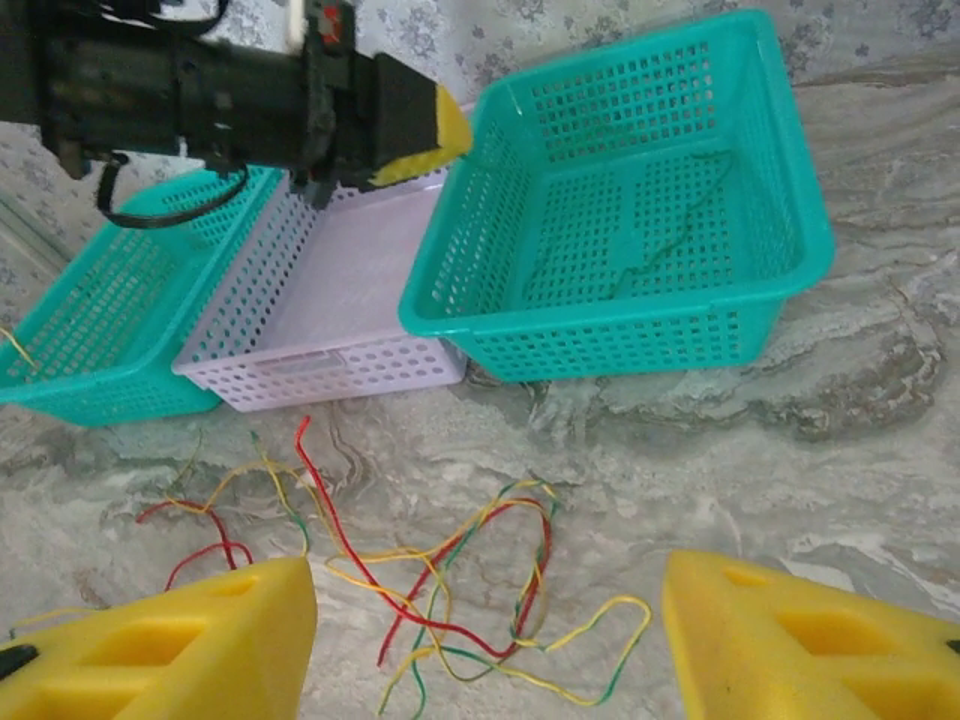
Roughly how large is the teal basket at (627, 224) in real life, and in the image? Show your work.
True size ≈ 26.3 cm
Opposite edges: (409, 278), (811, 167)
Size in the image = √((811 − 409)² + (278 − 167)²) = 417 px
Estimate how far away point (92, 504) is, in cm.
55.2
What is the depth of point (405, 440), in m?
0.464
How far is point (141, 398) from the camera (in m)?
0.545
